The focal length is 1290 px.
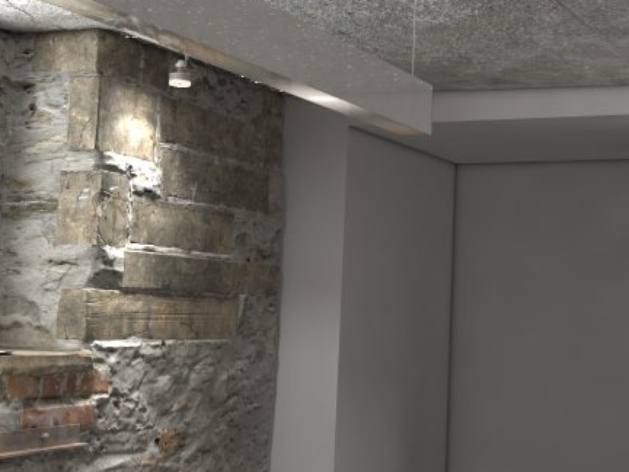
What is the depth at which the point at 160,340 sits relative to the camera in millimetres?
4717

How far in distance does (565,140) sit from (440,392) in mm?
1531

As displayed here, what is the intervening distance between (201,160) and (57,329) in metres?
0.93

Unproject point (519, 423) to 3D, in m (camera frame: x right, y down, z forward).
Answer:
(1.02, 0.93, 6.46)

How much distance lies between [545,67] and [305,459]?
6.33 feet

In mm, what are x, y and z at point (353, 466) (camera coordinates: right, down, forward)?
(168, 973, 5561)

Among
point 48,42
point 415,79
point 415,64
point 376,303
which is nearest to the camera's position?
point 415,79

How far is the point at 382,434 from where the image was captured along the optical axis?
5844mm

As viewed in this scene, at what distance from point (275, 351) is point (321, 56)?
3304 millimetres

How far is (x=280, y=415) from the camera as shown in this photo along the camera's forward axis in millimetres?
5510

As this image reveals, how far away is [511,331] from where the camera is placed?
21.3 feet

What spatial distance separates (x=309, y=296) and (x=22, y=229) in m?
1.44

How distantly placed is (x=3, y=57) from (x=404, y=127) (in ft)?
7.09

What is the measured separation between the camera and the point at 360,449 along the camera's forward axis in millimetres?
5626

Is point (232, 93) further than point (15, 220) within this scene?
Yes

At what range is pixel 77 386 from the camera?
14.0ft

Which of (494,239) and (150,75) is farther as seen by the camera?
(494,239)

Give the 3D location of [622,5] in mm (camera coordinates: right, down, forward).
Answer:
(900, -674, 3689)

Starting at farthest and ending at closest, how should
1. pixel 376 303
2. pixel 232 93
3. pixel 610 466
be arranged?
pixel 610 466 → pixel 376 303 → pixel 232 93

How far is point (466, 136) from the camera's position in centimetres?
567

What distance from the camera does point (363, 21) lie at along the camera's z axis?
13.4 ft

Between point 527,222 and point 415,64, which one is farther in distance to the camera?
point 527,222

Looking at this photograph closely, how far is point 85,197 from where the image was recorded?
4.39 m
